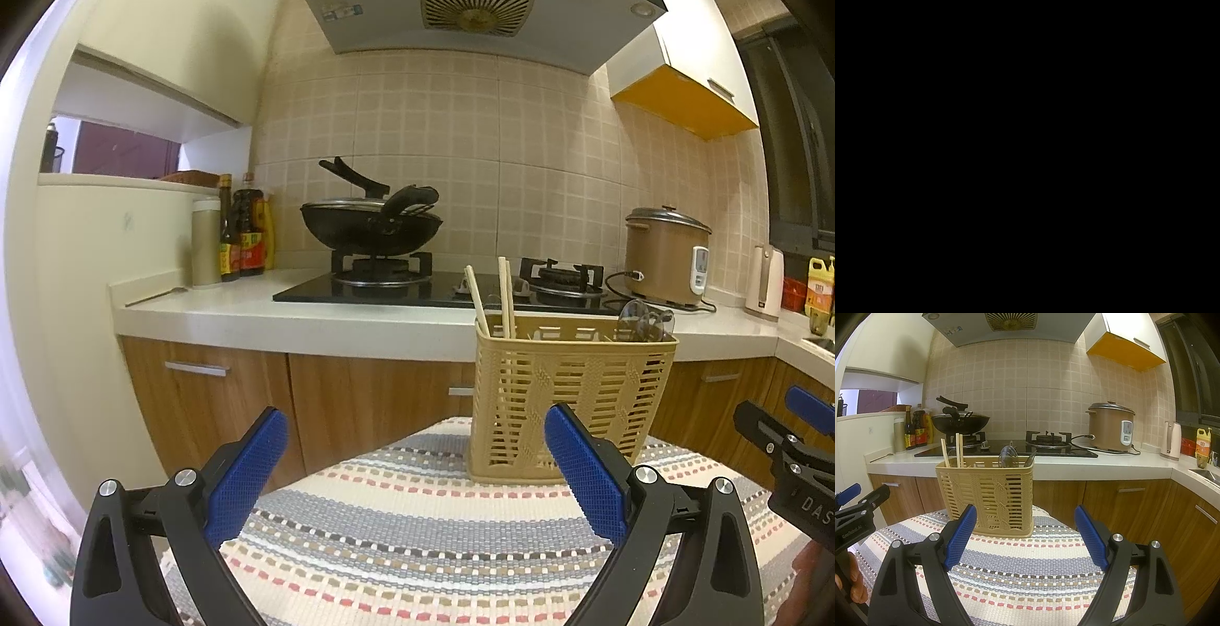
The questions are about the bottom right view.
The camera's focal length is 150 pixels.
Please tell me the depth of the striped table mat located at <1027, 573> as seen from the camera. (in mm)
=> Its depth is about 192 mm.
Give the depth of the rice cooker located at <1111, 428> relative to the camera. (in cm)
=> It's 62.2 cm away.
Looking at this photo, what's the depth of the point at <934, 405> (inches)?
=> About 34.9 in.
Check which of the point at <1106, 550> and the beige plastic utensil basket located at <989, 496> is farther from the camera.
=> I think the beige plastic utensil basket located at <989, 496>.
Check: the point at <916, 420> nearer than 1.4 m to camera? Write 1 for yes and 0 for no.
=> 1
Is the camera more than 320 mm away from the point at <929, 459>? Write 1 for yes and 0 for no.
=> 1
